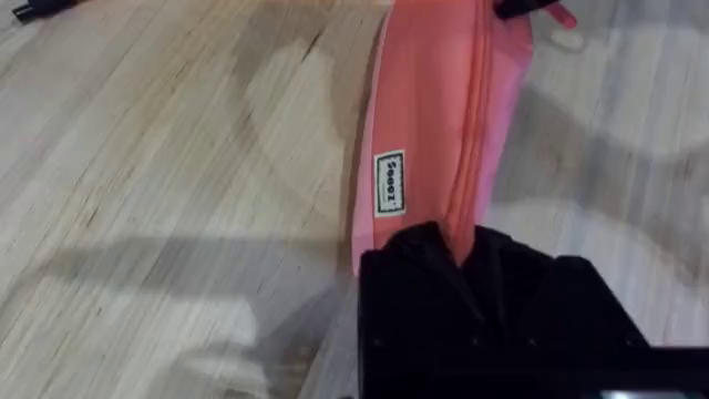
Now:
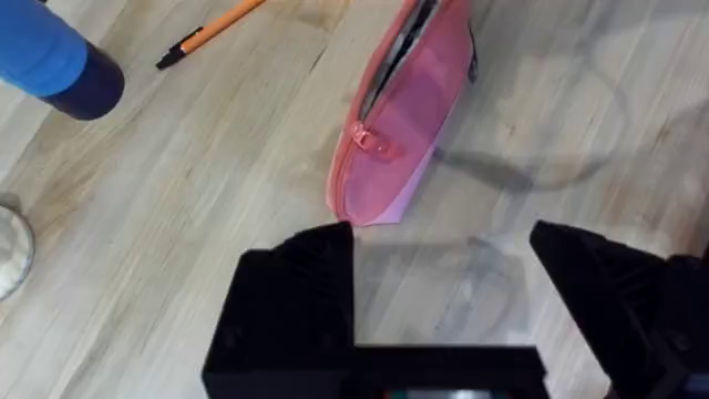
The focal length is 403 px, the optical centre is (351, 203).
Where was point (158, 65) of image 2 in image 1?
[19, 14]
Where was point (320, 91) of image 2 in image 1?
[321, 91]
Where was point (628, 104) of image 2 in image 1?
[657, 139]
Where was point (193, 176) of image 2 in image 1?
[101, 224]
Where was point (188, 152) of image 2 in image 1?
[90, 178]
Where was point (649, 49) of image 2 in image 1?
[666, 81]
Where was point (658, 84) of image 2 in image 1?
[678, 120]
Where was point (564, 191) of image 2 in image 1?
[616, 238]
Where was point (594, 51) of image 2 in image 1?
[622, 77]
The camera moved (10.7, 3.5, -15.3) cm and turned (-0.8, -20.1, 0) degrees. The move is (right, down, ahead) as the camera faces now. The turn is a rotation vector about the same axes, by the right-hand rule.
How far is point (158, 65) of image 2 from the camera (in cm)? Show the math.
In image 1: (19, 14)
Lens distortion: small
Corrected for the turn = (19, 14) rotated by (0.8, 20.1, 0) degrees = (208, 42)
Shift in x = 208 − 158 = 50 px
Pixels from centre = 208 − 351 = -143 px
Depth = (focal length × move right − pixels from centre × move ahead) ÷ shift = (403 × 10.7 − (-143) × (-15.3)) ÷ 50 = (4312.1 − 2187.9) ÷ 50 = 2124.2 ÷ 50 = 42.5 cm
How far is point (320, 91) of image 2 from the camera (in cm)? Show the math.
In image 1: (321, 91)
Lens distortion: small
Corrected for the turn = (321, 91) rotated by (0.8, 20.1, 0) degrees = (466, 81)
Shift in x = 466 − 320 = 146 px
Pixels from centre = 466 − 351 = 115 px
Depth = (focal length × move right − pixels from centre × move ahead) ÷ shift = (403 × 10.7 − 115 × (-15.3)) ÷ 146 = (4312.1 − (-1759.5)) ÷ 146 = 6071.6 ÷ 146 = 41.6 cm
